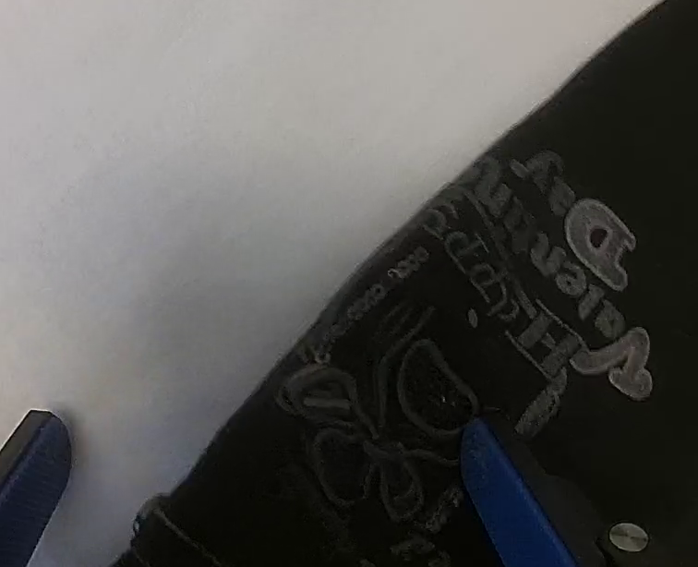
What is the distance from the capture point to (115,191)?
0.13 m

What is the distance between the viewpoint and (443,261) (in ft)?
0.49

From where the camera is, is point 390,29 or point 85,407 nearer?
point 85,407

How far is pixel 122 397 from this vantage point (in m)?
0.13

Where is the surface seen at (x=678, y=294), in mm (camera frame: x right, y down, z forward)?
(101, 3, 153)

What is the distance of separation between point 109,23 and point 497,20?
120 mm

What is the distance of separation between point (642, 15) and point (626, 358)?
133 mm

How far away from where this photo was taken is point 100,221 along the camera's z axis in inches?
5.19

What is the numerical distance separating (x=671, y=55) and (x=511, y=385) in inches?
5.51

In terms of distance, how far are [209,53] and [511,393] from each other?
0.12 meters

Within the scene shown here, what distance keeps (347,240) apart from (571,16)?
0.387 ft

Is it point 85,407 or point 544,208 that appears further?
point 544,208

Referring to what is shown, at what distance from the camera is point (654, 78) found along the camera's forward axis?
173mm

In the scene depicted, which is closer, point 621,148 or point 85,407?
point 85,407

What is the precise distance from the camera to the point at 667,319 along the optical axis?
15.0 centimetres

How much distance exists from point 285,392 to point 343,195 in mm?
52

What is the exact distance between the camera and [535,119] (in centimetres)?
16.2

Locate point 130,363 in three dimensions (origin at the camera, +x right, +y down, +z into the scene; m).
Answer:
(-0.052, 0.019, 0.128)

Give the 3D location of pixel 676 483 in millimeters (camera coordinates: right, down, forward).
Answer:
(96, 56, 137)

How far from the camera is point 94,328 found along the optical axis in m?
0.13

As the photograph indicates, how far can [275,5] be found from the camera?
15.1 centimetres
